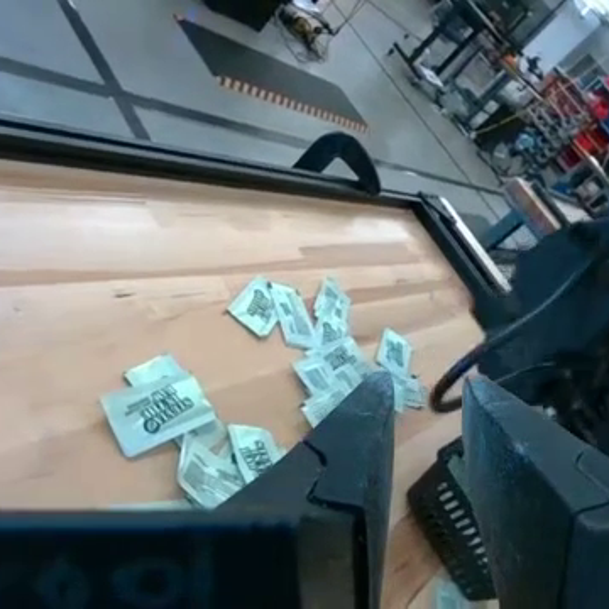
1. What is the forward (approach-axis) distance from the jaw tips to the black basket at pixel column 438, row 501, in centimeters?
22.8 cm
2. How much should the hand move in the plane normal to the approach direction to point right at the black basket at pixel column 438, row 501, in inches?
Right: 1.1 in, down: 8.3 in
